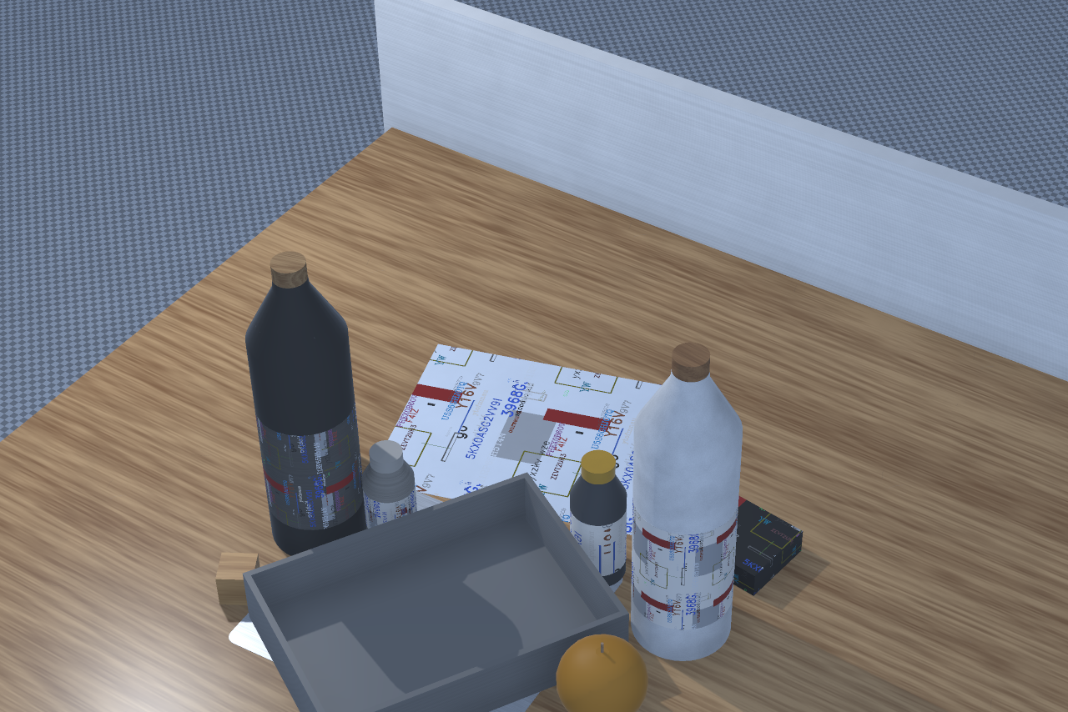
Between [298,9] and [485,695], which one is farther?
[298,9]

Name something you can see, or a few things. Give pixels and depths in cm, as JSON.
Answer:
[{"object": "bin", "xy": [434, 607], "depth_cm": 187.9}, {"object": "block", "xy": [234, 576], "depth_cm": 187.2}]

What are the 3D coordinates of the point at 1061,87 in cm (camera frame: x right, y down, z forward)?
(89.5, -45.5, 359.4)

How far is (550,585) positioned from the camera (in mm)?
1897

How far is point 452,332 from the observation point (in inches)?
85.61

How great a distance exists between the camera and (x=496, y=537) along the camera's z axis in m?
1.94

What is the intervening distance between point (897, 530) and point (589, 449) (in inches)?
11.92

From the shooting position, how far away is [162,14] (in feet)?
12.57

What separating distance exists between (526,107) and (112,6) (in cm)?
175.7

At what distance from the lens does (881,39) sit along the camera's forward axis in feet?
12.21

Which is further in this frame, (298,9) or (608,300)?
(298,9)

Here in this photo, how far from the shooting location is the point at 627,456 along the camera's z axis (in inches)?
79.83

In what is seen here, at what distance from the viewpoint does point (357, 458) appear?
189.3 centimetres

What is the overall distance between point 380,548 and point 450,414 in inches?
8.76

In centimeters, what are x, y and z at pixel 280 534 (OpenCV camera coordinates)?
(-23.0, 16.3, 192.6)

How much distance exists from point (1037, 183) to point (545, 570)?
1.74m

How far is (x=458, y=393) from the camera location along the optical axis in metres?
2.10

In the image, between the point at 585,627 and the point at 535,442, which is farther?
the point at 535,442
